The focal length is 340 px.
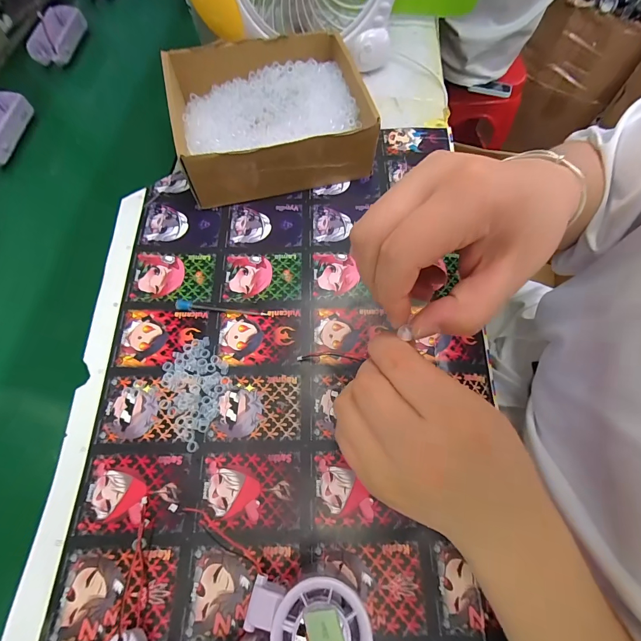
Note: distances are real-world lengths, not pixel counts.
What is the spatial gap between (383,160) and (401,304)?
32.3cm

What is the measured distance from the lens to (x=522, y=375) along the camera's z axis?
0.37 m

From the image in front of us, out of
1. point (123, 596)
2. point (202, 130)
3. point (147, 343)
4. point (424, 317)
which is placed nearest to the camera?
point (424, 317)

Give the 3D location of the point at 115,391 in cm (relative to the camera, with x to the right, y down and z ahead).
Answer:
(-18.5, 6.4, 30.5)

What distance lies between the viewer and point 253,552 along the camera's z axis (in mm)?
262

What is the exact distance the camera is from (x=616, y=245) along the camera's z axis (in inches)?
10.55

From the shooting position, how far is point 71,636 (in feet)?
0.77

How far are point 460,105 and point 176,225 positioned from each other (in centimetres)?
97.0

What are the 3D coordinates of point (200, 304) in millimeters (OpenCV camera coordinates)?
(-120, -16, 337)

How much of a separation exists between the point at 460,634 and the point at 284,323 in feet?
0.91

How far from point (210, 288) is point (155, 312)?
0.06 metres

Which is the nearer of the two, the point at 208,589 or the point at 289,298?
the point at 208,589

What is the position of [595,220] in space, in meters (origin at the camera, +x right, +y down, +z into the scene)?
(0.226, -0.083, 0.278)

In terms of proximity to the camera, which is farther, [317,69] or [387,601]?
[317,69]

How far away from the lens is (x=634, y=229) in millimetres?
256

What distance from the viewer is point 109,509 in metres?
0.27

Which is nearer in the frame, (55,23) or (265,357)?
(265,357)

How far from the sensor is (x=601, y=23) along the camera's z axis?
0.99m

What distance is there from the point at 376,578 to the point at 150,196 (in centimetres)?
43.0

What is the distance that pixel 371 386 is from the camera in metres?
0.17

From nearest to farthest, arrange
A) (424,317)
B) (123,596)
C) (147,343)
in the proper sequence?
1. (424,317)
2. (123,596)
3. (147,343)

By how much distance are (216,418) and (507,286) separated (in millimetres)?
250

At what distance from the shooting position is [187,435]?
29.2 cm
